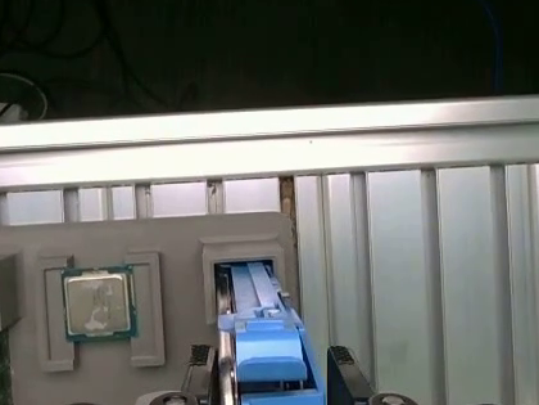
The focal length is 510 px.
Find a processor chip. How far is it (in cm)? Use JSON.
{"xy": [100, 313], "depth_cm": 26.1}
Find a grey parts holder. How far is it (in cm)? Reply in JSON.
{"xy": [172, 253], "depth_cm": 27.3}
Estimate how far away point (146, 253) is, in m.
0.26
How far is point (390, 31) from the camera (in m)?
1.13
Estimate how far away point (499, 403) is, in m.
0.29
